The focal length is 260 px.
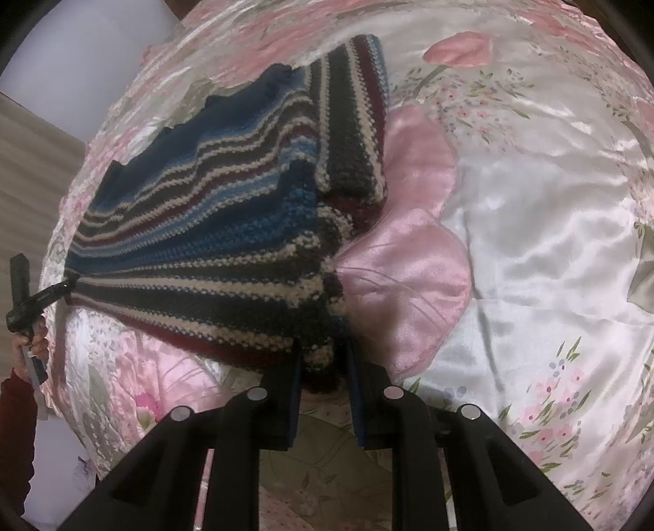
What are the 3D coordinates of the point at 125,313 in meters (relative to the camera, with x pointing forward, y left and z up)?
(0.166, 0.173, -0.039)

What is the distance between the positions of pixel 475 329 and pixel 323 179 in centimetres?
9.0

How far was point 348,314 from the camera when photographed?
0.107 metres

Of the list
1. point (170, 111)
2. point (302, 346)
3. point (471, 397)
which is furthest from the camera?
point (170, 111)

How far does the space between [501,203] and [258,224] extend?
120 millimetres

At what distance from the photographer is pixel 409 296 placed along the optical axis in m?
0.098

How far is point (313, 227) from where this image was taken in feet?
0.360

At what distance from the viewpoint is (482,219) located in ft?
0.308

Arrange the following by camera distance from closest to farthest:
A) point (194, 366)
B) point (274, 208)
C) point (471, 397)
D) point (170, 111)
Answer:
point (471, 397)
point (274, 208)
point (194, 366)
point (170, 111)

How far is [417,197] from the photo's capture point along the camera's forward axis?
0.366ft

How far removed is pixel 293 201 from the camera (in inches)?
4.47

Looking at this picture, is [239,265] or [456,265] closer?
[456,265]

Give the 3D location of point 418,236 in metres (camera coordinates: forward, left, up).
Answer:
(0.105, -0.039, 0.013)

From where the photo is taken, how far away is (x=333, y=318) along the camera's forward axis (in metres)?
0.104

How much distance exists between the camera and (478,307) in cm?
8.5

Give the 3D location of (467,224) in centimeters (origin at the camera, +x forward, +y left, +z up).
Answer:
(9.6, -6.0, 1.8)

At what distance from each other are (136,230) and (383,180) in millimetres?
233

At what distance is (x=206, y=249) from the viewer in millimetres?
148

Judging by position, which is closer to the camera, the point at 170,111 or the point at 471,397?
the point at 471,397

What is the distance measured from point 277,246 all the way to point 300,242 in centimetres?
1.7

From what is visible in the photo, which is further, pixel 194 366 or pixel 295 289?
pixel 194 366

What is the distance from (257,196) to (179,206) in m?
0.088

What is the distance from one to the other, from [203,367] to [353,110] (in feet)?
0.597
